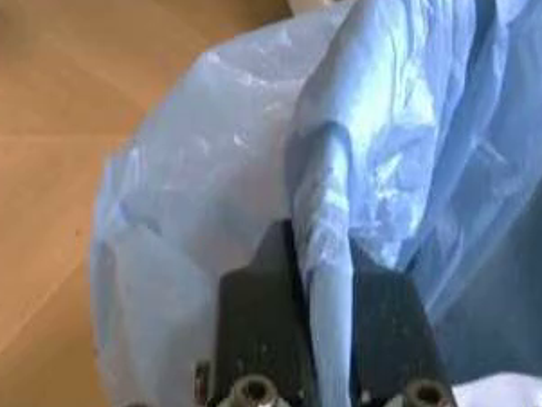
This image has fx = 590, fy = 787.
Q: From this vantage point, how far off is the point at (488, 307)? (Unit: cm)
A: Depth: 23 centimetres.
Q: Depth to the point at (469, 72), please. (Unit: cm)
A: That's 15 centimetres.
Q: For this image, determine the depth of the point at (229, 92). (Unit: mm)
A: I'd estimate 167 millimetres.
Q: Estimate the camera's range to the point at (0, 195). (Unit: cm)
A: Around 54 centimetres.
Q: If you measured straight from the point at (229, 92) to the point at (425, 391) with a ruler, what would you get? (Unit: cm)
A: Somewhere around 10 centimetres.
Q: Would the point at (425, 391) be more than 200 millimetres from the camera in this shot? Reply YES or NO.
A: NO
